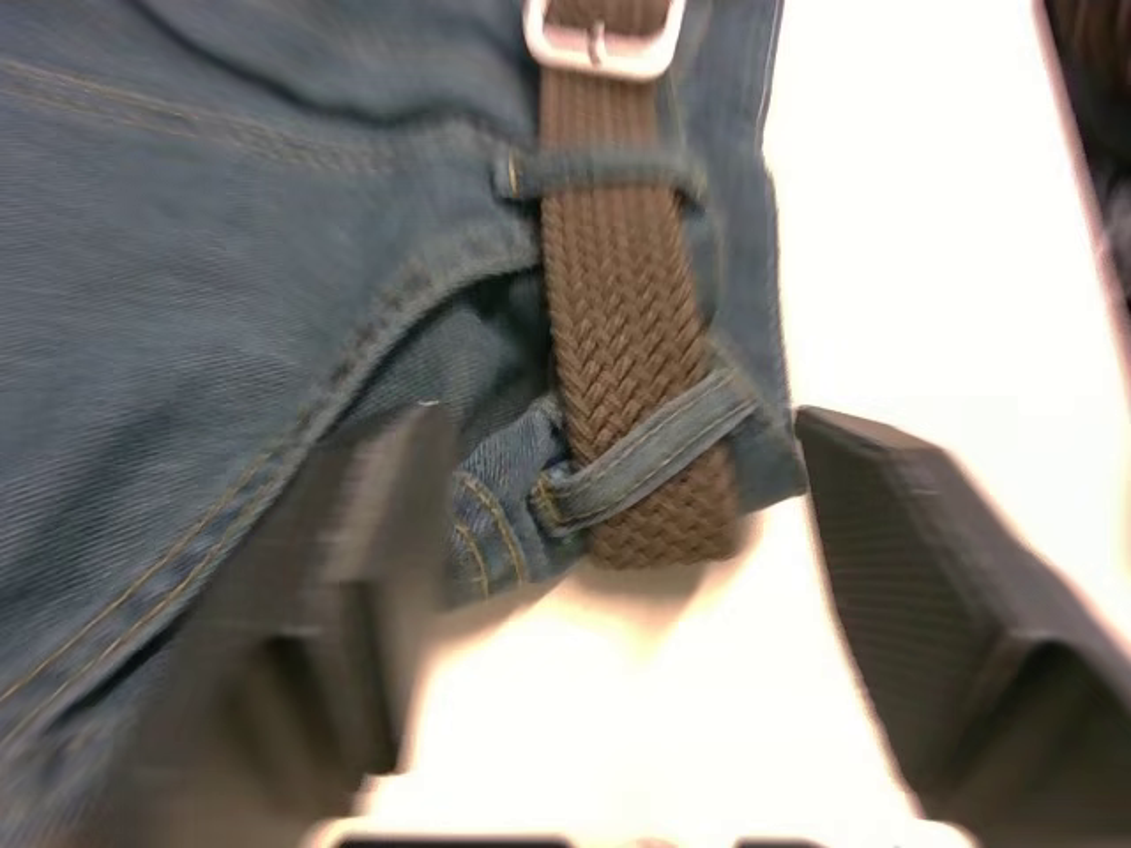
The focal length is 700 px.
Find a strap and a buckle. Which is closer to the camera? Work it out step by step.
Strap: pixel (630, 345), depth ≈ 13.2 cm
Buckle: pixel (594, 52), depth ≈ 16.6 cm
Compare the depths: 13.2 < 16.6
Answer: strap
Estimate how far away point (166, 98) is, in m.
0.168
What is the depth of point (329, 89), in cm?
17.1
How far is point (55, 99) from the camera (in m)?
0.159
